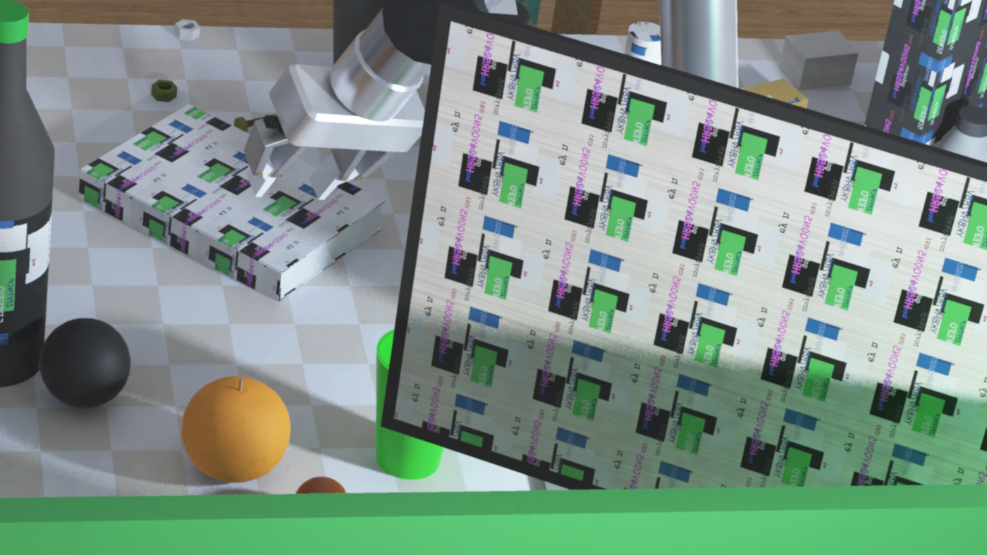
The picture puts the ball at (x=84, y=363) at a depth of 2.10 m.
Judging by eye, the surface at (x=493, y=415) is 1.96 m from the camera.
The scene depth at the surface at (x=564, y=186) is 1.85 m.
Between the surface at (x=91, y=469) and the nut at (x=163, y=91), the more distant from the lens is the nut at (x=163, y=91).
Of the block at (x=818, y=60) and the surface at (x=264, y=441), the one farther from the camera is the block at (x=818, y=60).
